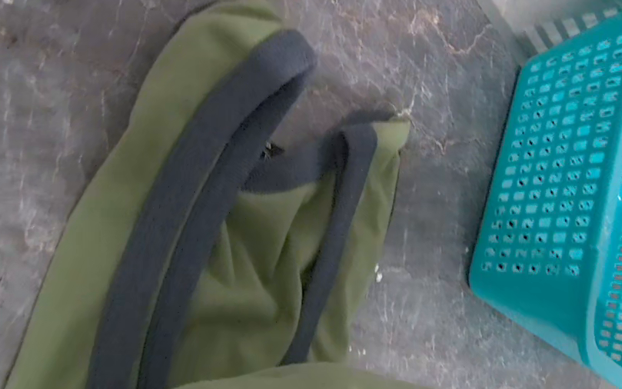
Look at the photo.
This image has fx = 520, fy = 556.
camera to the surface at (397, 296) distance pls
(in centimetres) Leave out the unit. 35.7
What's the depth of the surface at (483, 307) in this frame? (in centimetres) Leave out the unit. 43.7
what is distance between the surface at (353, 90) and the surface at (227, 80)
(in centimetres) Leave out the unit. 12.2
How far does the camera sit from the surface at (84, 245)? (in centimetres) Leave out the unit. 21.1
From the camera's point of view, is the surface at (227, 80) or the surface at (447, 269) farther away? surface at (447, 269)
